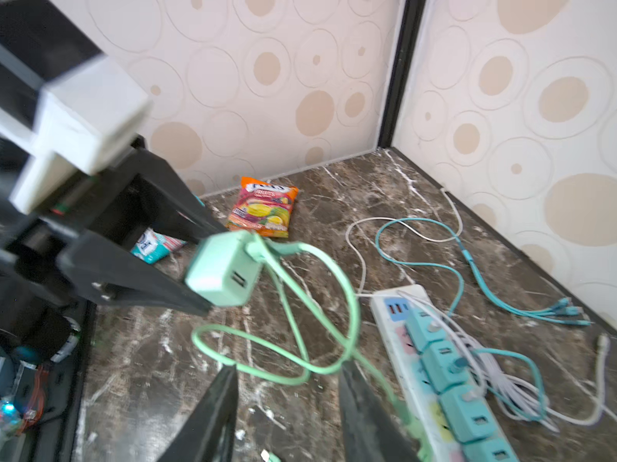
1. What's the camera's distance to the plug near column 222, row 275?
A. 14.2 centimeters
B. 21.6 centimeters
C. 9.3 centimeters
A.
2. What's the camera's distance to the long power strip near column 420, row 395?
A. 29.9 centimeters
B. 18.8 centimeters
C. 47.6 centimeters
A.
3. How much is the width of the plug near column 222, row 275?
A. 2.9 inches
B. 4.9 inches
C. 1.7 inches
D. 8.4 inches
C.
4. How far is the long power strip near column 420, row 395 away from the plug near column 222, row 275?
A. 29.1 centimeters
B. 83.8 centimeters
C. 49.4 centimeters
A.
